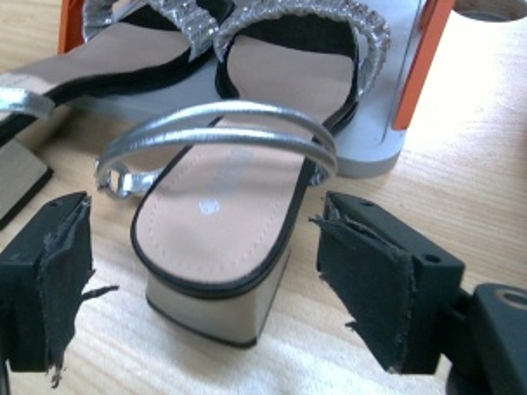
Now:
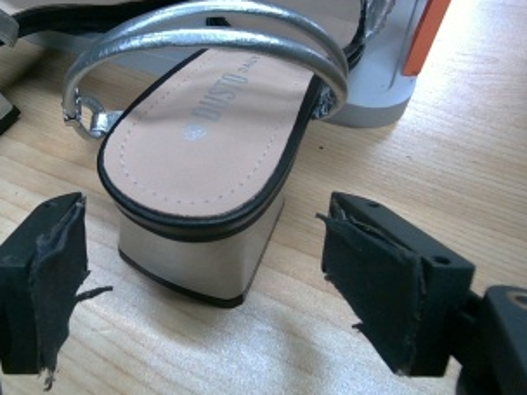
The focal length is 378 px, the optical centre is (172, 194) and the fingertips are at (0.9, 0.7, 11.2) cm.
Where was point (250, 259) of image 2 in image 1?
[261, 305]
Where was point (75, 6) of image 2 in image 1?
[99, 76]
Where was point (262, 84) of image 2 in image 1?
[265, 157]
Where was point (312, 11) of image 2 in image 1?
[309, 73]
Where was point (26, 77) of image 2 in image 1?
[57, 136]
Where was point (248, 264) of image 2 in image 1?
[260, 310]
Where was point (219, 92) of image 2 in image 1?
[229, 167]
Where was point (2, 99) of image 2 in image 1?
[39, 163]
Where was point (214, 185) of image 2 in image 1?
[227, 253]
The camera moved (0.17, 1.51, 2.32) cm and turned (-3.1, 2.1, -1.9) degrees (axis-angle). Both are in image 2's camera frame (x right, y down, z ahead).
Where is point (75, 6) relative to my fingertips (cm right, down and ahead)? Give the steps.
Same point in image 1: (99, 76)
Lens distortion: small
With the camera's turn undone = (99, 76) rotated by (3.1, -2.1, 1.9) degrees = (87, 49)
Disparity in y = 49 - 6 = 43 px
Pixels from centre = 49 - 194 = -145 px
Depth = (focal length * move down - pixels from centre * move ahead) / disparity = (378 * 1.51 - (-145) * 2.32) / 43 = (570.78 - (-336.4)) / 43 = 907.18 / 43 = 21.1 cm
Right of the camera = (x - centre x) * depth / focal length = (75 - 172) * 21.1 / 378 = -5.4 cm
Down from the camera = (y - centre y) * depth / focal length = (6 - 194) * 21.1 / 378 = -10.5 cm
Offset = (right, down, depth) - fingertips = (-5.4, -10.5, 21.1) - (0.9, 0.7, 11.2) = (-6.3, -11.2, 9.9) cm
Between the fingers? no
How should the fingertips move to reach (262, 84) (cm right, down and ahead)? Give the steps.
Same point in image 1: (265, 157)
Lens distortion: small
With the camera's turn undone = (265, 157) rotated by (3.1, -2.1, 1.9) degrees = (252, 140)
Disparity in y = 140 - 84 = 56 px
Pixels from centre = 140 - 194 = -54 px
Depth = (focal length * move down - pixels from centre * move ahead) / disparity = (378 * 1.51 - (-54) * 2.32) / 56 = (570.78 - (-125.28)) / 56 = 696.06 / 56 = 12.4 cm
Right of the camera = (x - centre x) * depth / focal length = (262 - 172) * 12.4 / 378 = 3.0 cm
Down from the camera = (y - centre y) * depth / focal length = (84 - 194) * 12.4 / 378 = -3.6 cm
Offset = (right, down, depth) - fingertips = (3.0, -3.6, 12.4) - (0.9, 0.7, 11.2) = (2.1, -4.3, 1.2) cm
Between the fingers? no
